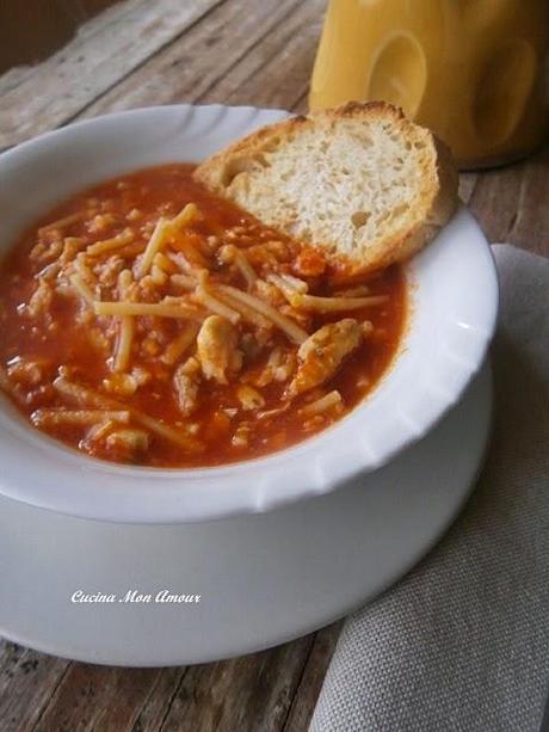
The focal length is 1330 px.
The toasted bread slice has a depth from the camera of 22.5 inches.
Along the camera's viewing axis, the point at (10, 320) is 20.6 inches out.
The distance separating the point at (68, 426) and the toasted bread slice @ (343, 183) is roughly 6.6 inches.
